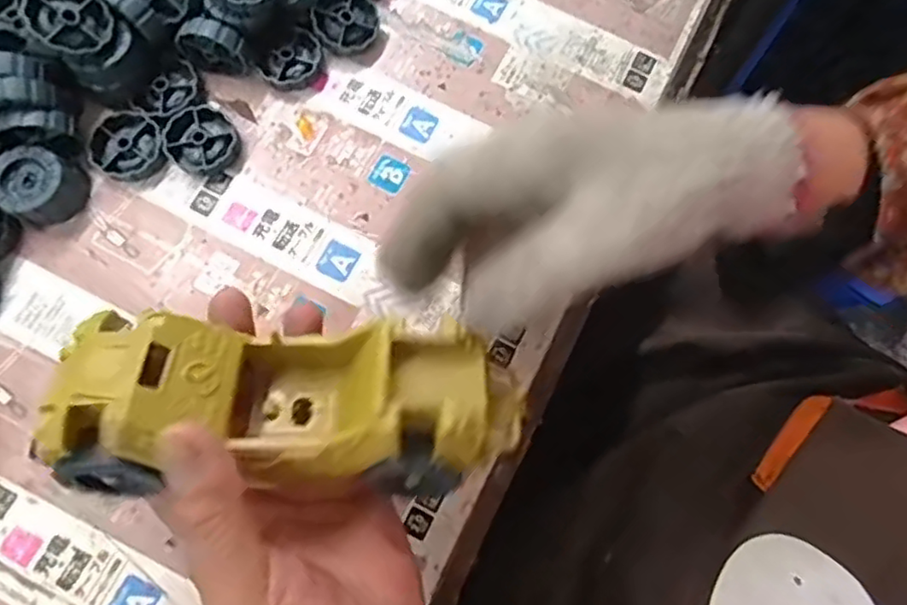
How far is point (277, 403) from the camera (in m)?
0.224
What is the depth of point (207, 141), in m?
0.364
